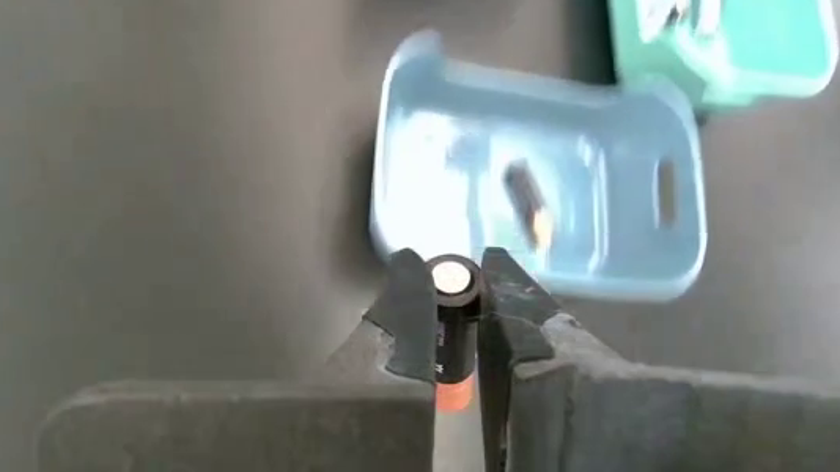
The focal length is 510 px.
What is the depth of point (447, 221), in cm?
26.3
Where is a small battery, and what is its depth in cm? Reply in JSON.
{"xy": [453, 268], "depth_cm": 9.5}
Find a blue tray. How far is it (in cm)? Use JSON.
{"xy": [474, 118], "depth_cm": 28.2}
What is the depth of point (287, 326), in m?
0.239
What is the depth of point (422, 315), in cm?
7.5
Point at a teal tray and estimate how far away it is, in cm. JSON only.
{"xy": [771, 55], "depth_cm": 29.8}
